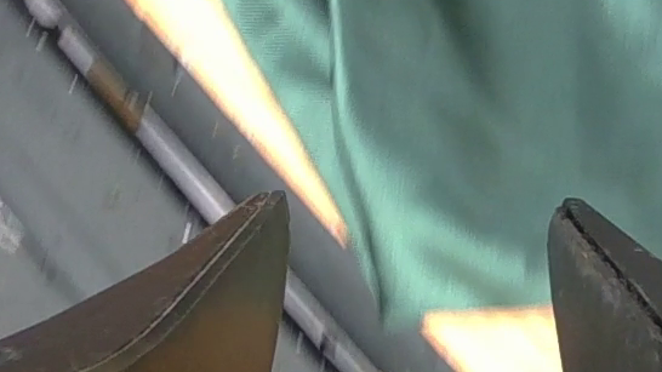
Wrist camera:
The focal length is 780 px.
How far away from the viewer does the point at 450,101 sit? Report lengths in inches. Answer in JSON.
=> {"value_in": 8.8}
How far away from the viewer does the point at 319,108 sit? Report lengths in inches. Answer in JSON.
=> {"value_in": 9.7}
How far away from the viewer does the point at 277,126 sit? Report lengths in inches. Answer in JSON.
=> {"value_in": 10.0}
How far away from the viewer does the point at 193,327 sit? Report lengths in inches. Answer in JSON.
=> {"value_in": 3.7}
